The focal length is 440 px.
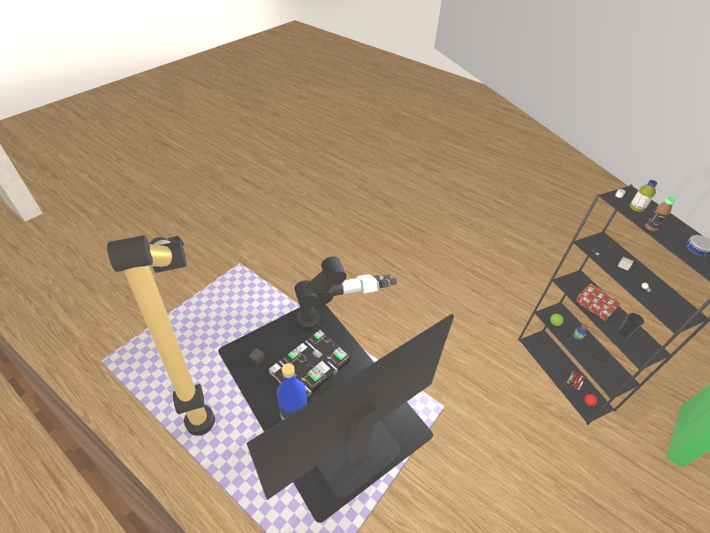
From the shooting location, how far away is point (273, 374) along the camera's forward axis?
1.356m

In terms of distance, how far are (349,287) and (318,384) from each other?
32.8cm

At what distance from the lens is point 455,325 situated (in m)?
2.706

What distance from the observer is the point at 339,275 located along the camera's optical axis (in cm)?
134.8

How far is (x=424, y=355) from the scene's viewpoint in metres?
1.070

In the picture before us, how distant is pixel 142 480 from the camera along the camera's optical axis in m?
2.027

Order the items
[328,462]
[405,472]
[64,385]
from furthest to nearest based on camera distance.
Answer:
[64,385] → [405,472] → [328,462]

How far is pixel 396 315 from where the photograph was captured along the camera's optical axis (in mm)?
2740

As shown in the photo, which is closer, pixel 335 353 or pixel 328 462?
pixel 328 462

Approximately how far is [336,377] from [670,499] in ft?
6.047

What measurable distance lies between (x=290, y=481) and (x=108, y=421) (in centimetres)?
161.3

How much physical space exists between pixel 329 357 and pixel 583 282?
1.531 m

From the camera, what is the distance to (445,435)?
2.227 m

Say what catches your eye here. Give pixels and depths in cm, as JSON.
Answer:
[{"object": "bottle", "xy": [290, 393], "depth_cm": 109.8}, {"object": "book", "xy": [313, 361], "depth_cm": 139.2}, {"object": "monitor", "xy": [349, 421], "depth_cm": 103.6}]

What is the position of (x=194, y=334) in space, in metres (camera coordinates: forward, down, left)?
(1.470, 0.228, 0.539)

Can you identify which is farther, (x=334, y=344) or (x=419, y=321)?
(x=419, y=321)

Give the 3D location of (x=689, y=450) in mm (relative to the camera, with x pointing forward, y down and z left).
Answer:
(2075, 874, -1586)

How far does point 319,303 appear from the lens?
145.2 cm
